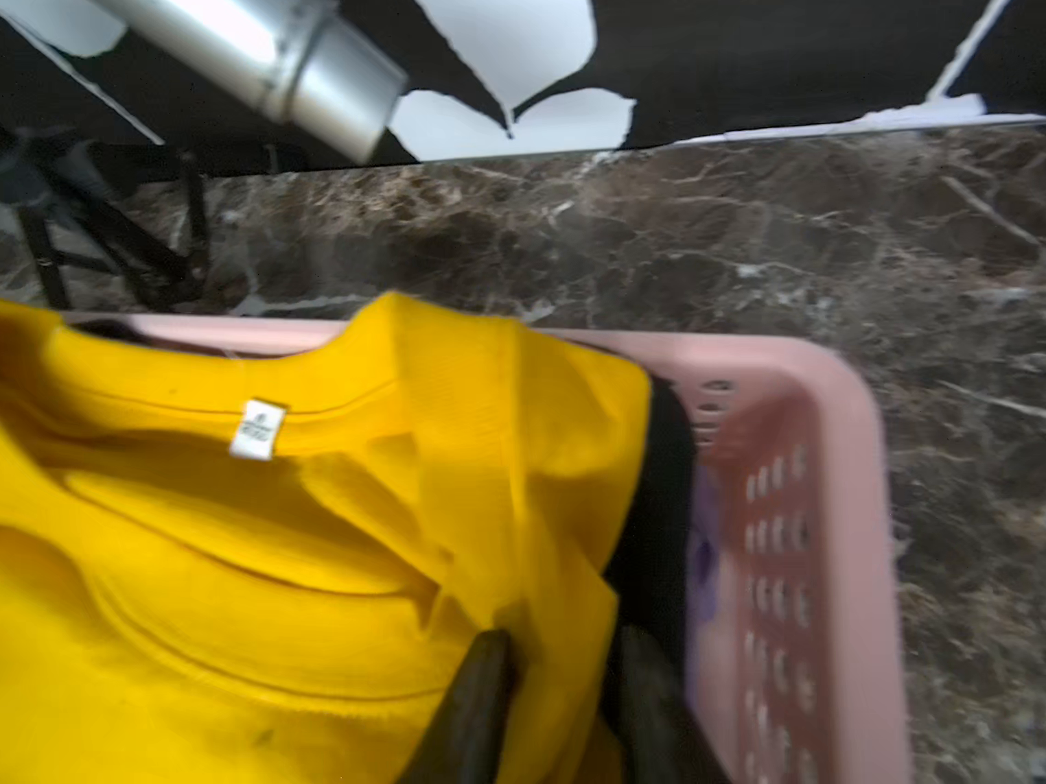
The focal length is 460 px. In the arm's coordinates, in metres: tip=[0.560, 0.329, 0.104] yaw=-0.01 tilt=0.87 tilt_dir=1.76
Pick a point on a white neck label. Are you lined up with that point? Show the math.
White neck label: pixel (257, 429)
Going straight down, the gripper lands at: (560, 644)
Error right in the image: about -0.098 m
Error up in the image: about 0.050 m
Image right, in the arm's axes = (cos(yaw), sin(yaw)) = (cos(-0.01), sin(-0.01)) = (1.000, -0.010)
Image up, in the arm's axes = (-sin(yaw), cos(yaw)) = (0.010, 1.000)
Move = error right * image right + error up * image up = -0.098 * (1.000, -0.010) + 0.050 * (0.010, 1.000) = (-0.098, 0.051) m
Goal = tip + move = (0.560, 0.329) + (-0.098, 0.051) = (0.462, 0.380) m
Distance to move = sqrt((-0.098)^2 + 0.051^2) = 0.110 m
Lined up (within 0.02 m)? 0.110 >= 0.02, so no
